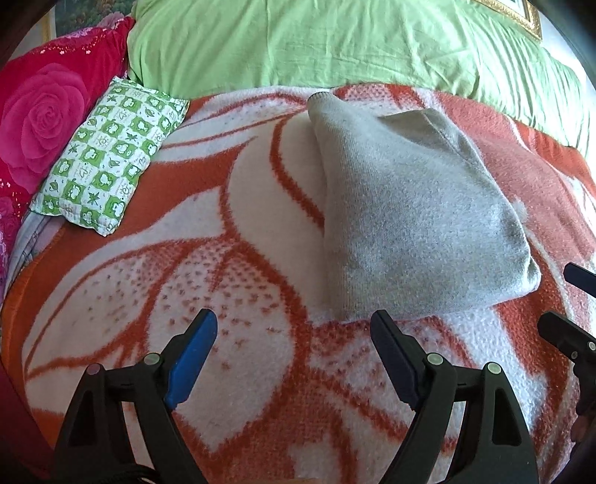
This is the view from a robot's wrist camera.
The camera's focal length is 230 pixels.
camera range to the small grey knitted garment @ x=409, y=208:
17.2 cm
pixel x=350, y=219 distance to camera:
18.3 cm
estimated 3D distance, pixel x=192, y=340 to the small grey knitted garment @ x=409, y=208:
18.0 cm
distance to pixel x=189, y=168 minus distance to pixel x=192, y=340:
26.0 cm
pixel x=398, y=89 distance from lens:
34.6 cm
pixel x=227, y=63 depth from viewpoint:
34.8 cm
3D dist pixel x=189, y=168 to pixel x=398, y=89:
43.2 cm
pixel x=346, y=227 camera depth:
18.2 cm
